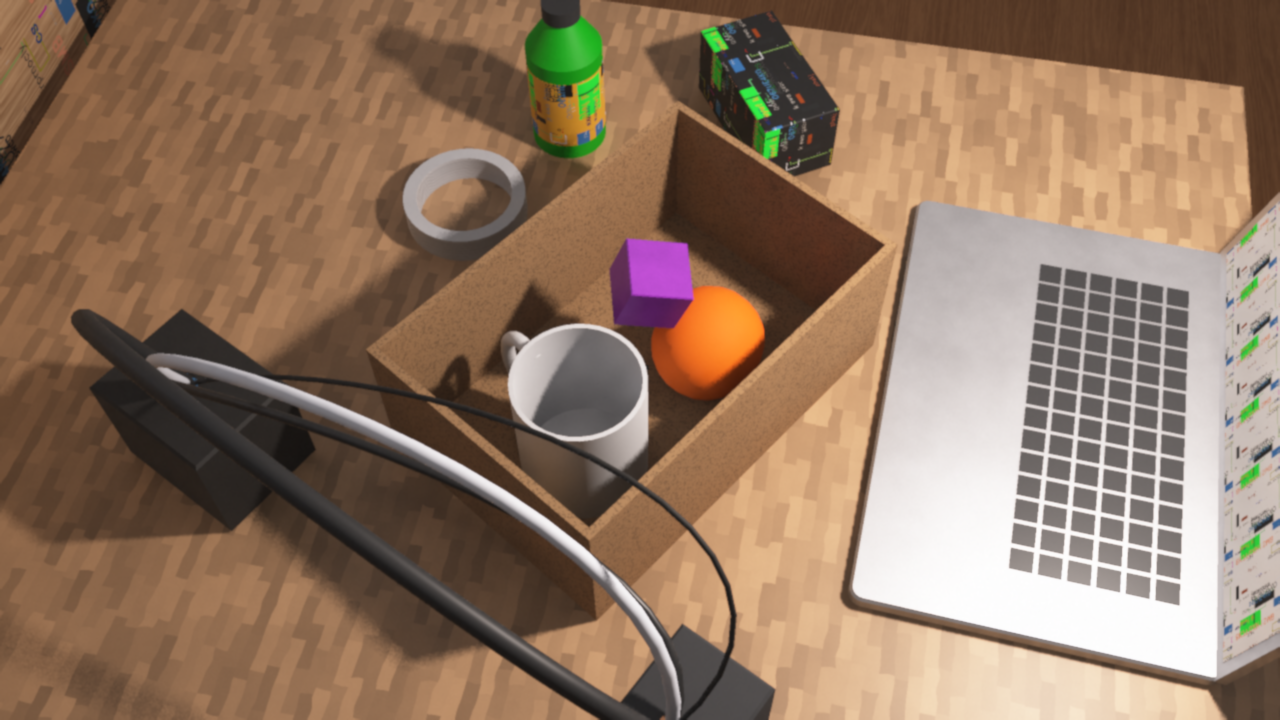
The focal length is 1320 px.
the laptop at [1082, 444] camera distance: 93.1 cm
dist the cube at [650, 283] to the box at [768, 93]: 25.8 cm
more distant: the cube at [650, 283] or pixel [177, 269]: Pixel [177, 269]
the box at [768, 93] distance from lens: 105.1 cm
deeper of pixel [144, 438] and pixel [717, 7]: Pixel [717, 7]
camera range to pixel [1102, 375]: 96.4 cm
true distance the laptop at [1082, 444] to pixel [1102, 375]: 6.4 cm
